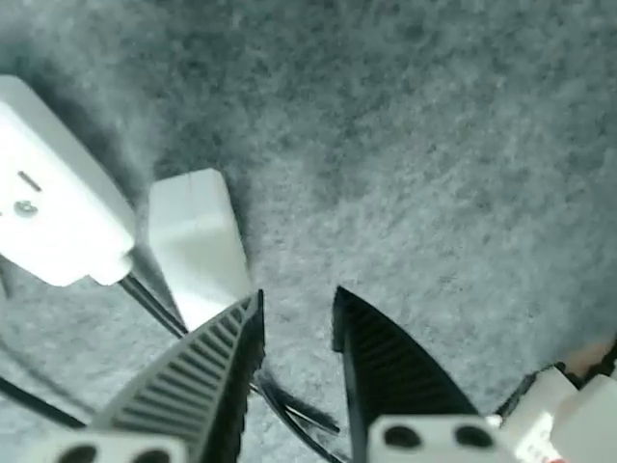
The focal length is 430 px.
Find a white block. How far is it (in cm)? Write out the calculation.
Pixel: (197, 245)
Edge pixels: (155, 260), (240, 237)
Apparent size = sqrt((240 - 155)^2 + (260 - 237)^2) = 88 px
Actual size: about 2.2 cm
Distance = focal length * actual size / apparent size = 430 * 2.2 / 88 = 10.8 cm
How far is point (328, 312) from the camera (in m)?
0.171
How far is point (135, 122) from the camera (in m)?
0.122
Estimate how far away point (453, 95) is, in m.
0.139
